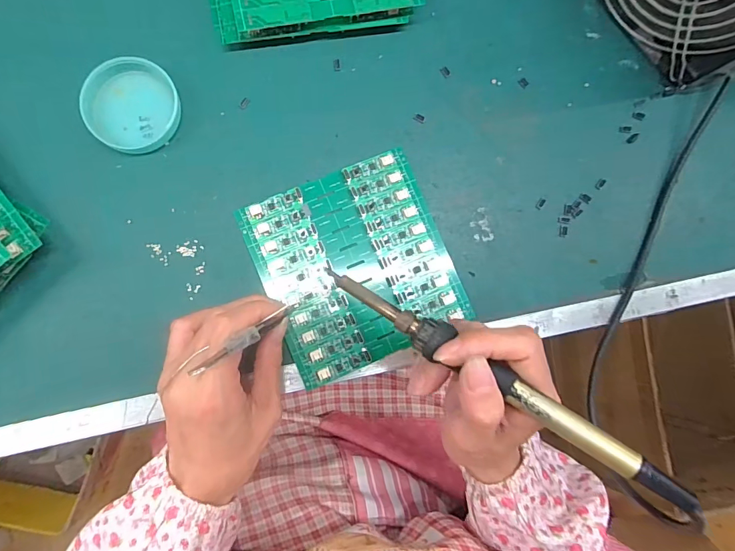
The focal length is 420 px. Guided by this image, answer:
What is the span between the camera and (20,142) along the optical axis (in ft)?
0.904

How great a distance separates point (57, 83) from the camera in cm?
28.0

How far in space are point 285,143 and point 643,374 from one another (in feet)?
2.140

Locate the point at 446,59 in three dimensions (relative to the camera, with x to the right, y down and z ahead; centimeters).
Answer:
(5.9, -16.8, 33.4)

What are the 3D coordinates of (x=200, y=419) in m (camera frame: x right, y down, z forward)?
(-0.092, 0.078, 0.221)

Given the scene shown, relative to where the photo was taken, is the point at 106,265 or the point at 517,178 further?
the point at 517,178

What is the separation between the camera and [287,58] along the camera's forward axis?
0.308 metres

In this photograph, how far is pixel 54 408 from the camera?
274 millimetres

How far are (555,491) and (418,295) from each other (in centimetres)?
16.8

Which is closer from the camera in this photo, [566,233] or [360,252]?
[360,252]

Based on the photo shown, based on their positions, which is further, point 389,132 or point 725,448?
point 725,448

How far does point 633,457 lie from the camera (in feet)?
0.690

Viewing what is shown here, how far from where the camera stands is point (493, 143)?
33.7cm

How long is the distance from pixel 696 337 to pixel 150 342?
1100 mm

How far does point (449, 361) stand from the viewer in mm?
219

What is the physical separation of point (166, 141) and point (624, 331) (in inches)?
27.24

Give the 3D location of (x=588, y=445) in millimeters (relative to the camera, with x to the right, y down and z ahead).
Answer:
(104, 81, 213)

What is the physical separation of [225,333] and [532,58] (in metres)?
0.314

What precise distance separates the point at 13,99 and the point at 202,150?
0.138m

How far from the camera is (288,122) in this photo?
0.308m

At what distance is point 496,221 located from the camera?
0.334 metres

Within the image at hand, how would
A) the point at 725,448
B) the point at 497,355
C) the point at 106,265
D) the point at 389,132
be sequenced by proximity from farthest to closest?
the point at 725,448
the point at 389,132
the point at 106,265
the point at 497,355

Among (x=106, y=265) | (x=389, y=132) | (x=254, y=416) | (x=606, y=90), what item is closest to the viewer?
(x=254, y=416)
